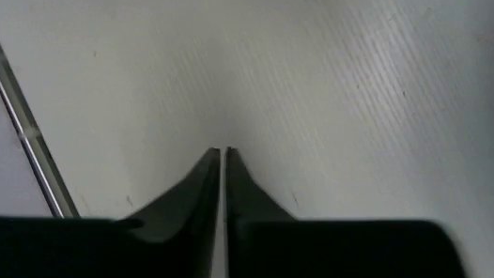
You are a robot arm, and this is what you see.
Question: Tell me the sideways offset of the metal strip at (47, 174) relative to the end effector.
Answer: Left: 140 mm

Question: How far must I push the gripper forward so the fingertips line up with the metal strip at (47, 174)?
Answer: ~59 mm

